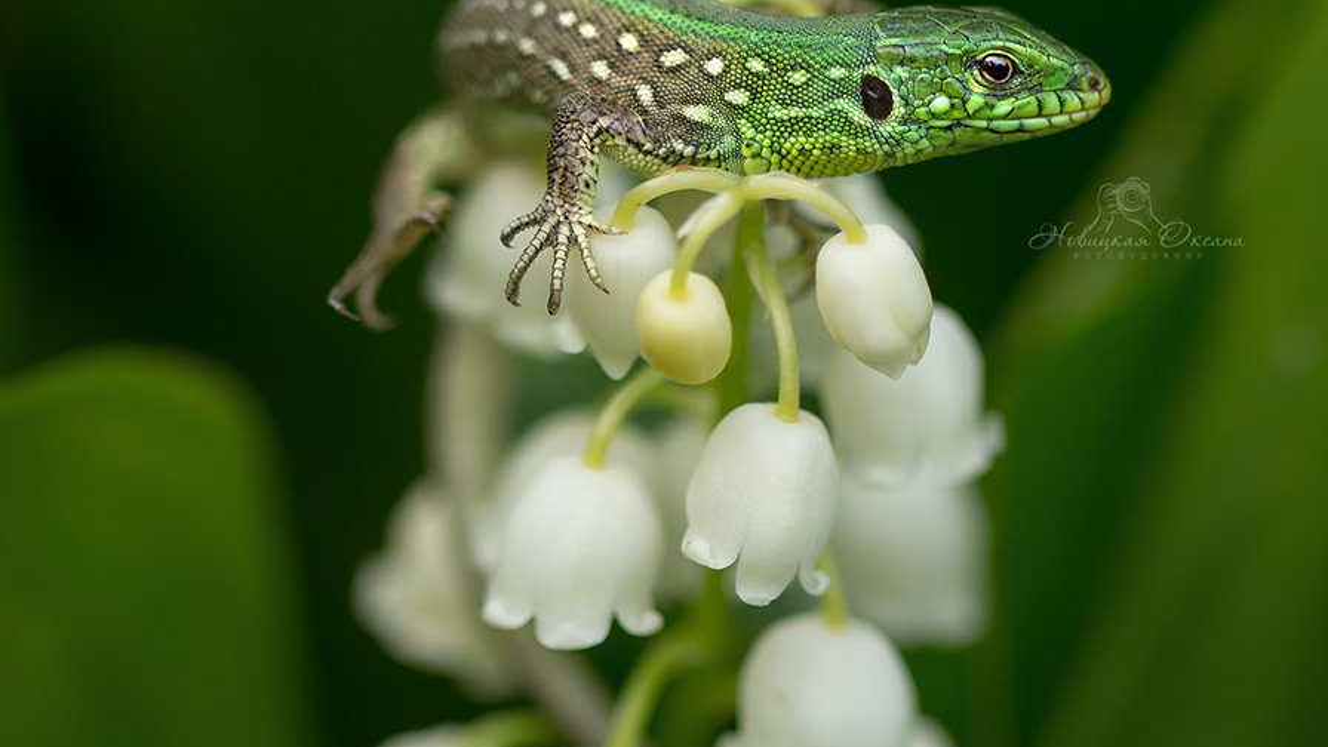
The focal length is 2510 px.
Give me the direct distance from the green lizard at pixel column 695, row 95 to the white bell flower at pixel column 429, row 598.
3.1 centimetres
Quick one: depth of the green lizard at pixel column 695, row 95?
9.7 centimetres
Work out how far the white bell flower at pixel column 429, row 598 is from the camera's viewpoint.
11.3 centimetres
Compute the norm of the vector from the surface at column 80, row 80 to the surface at column 852, row 65.
6.7 centimetres
